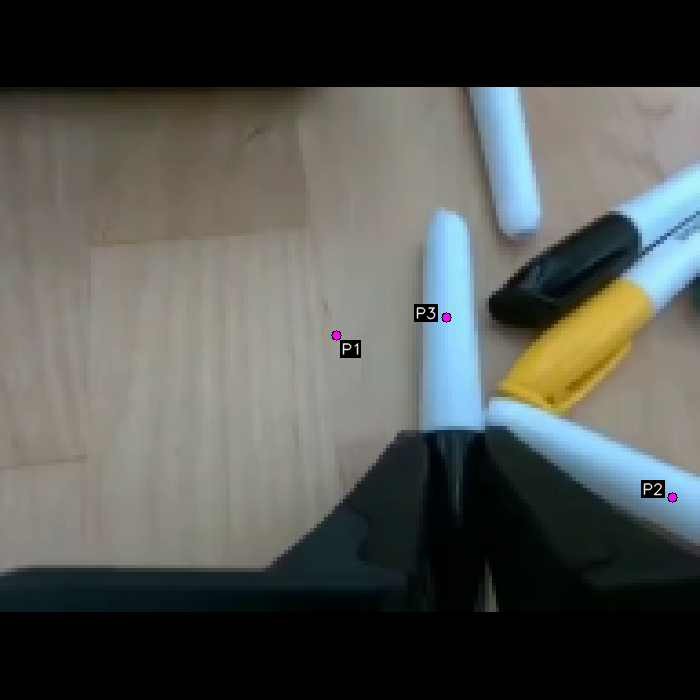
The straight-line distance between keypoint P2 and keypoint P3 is 0.057 metres.
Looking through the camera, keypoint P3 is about 0.118 metres away.
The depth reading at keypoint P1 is 0.125 metres.
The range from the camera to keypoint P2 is 0.108 metres.
